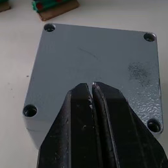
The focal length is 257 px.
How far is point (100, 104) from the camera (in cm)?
7.8
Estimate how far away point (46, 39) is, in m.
0.169
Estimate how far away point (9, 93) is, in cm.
21.2
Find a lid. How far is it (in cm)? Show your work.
Pixel: (94, 68)
Edge pixels: (28, 87), (159, 76)
Span in the image = sqrt((159 - 28)**2 + (87 - 76)**2) = 131 px
Actual span ~ 7.8 cm
Depth = focal length * actual span / span in the image = 257 * 7.8 / 131 = 15.3 cm
